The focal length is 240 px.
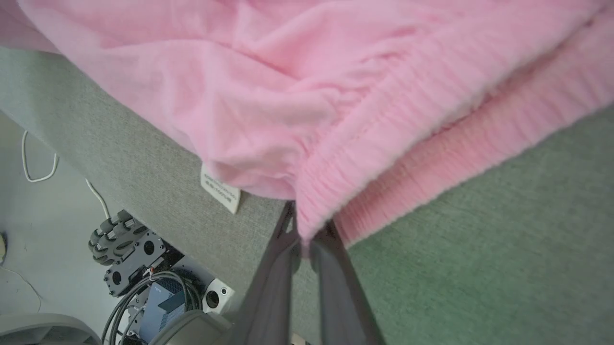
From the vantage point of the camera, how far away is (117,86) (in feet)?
0.424

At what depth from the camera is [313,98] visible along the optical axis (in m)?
0.087

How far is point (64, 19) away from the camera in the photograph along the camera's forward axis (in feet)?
0.436

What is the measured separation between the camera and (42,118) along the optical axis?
0.616 feet

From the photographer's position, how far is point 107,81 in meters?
0.130

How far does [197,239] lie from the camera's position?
5.94 inches
